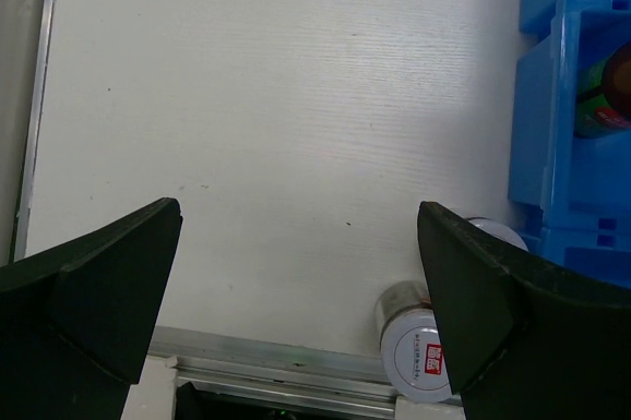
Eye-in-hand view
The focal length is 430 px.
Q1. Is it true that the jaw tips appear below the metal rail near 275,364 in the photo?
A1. No.

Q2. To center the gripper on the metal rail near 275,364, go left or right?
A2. Left.

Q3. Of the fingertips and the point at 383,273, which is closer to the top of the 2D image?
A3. The fingertips.

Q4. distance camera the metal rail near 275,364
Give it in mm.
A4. 403 millimeters.

